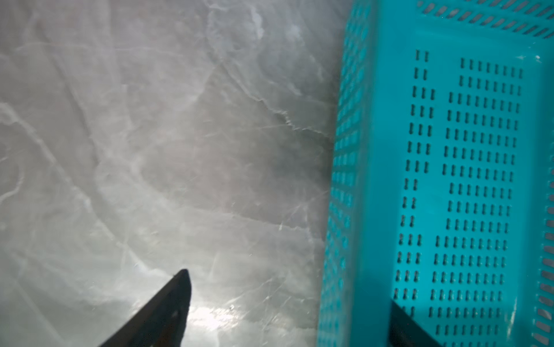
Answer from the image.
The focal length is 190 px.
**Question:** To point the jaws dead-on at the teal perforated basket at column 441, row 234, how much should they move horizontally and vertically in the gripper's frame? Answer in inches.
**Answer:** right: 5.5 inches, down: 1.1 inches

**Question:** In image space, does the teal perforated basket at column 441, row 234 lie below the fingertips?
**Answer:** no

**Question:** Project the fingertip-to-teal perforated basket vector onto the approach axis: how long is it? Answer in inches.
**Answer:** 2.4 inches

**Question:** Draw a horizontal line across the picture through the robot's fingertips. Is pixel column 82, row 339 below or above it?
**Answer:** below

